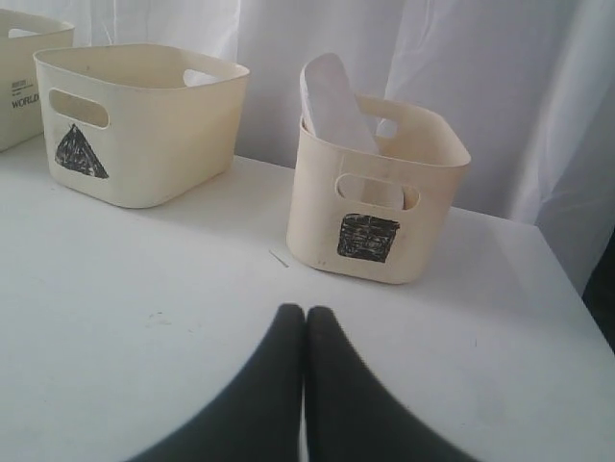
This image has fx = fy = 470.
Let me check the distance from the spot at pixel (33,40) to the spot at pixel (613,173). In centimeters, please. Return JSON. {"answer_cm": 81.9}
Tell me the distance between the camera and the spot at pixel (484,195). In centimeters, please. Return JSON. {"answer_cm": 79.2}
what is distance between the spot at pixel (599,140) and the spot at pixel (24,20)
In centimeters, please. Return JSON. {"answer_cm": 85.9}
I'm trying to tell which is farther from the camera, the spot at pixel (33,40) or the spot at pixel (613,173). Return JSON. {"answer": "spot at pixel (613,173)"}
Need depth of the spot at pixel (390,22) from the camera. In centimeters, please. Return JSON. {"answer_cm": 70.1}
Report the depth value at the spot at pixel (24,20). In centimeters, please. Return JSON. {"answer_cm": 70.9}
